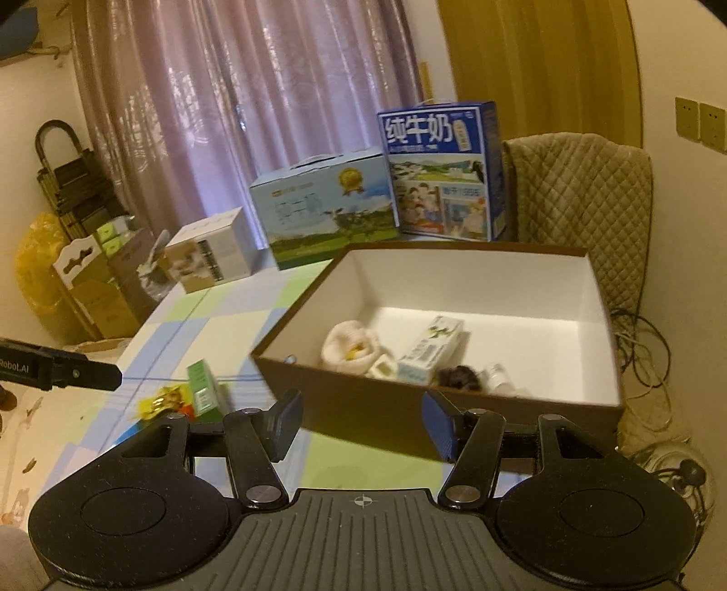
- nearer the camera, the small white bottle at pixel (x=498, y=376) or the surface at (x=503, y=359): the small white bottle at pixel (x=498, y=376)
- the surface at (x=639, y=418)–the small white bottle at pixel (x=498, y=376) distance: 21.3 inches
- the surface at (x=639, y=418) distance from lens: 21.5 inches
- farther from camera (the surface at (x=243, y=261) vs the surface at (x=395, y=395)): the surface at (x=243, y=261)
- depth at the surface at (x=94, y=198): 57.9 inches
